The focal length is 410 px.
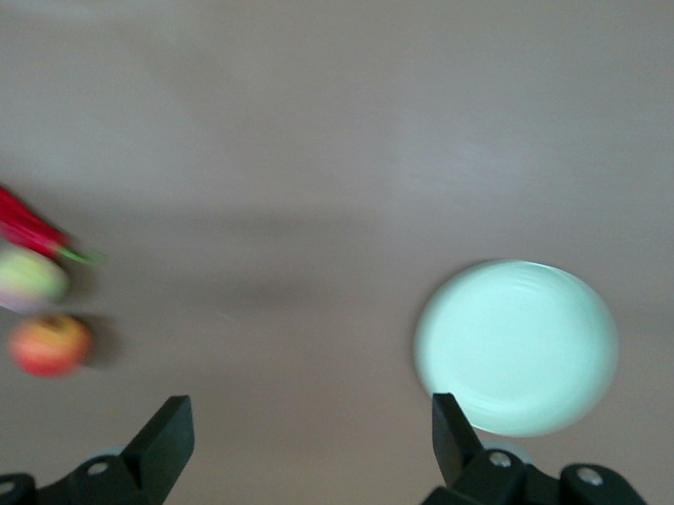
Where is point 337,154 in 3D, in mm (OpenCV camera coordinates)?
(-2, -123, 500)

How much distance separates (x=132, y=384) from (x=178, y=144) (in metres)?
0.337

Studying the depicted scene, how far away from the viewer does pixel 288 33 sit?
1.587 feet

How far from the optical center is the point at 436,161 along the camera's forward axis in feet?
1.615

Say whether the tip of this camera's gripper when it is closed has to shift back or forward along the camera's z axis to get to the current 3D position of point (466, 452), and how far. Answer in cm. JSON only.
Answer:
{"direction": "back", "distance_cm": 5.1}

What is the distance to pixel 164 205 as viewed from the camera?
0.526 metres

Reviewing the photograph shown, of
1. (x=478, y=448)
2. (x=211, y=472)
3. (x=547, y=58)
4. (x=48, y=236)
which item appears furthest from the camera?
(x=211, y=472)

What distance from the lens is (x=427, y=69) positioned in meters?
0.478

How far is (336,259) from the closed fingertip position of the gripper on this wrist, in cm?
35.9

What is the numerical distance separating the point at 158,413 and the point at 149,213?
451mm

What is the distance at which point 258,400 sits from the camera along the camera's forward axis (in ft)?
1.820

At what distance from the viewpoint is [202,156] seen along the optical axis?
1.682ft

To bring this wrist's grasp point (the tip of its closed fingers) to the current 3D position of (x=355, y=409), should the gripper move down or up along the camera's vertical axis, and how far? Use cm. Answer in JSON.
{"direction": "down", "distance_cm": 14.9}

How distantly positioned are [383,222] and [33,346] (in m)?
0.448

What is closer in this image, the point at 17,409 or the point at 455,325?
the point at 455,325

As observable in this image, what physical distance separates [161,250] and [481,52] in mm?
466

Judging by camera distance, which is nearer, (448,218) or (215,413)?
(448,218)

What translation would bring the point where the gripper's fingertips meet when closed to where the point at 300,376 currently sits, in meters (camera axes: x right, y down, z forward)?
(-0.041, 0.104, 0.381)

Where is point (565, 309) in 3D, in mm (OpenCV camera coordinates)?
(278, 69, 500)

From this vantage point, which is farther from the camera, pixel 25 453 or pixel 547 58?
pixel 25 453

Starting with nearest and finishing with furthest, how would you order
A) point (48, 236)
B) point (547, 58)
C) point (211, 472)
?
1. point (547, 58)
2. point (48, 236)
3. point (211, 472)

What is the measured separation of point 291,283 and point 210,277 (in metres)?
0.108

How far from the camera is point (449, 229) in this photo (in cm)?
50.3

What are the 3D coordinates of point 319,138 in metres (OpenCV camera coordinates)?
(-0.024, -0.142, 0.499)

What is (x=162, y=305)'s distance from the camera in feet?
1.791

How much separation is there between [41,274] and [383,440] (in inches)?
19.14

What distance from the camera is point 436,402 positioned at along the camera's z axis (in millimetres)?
143
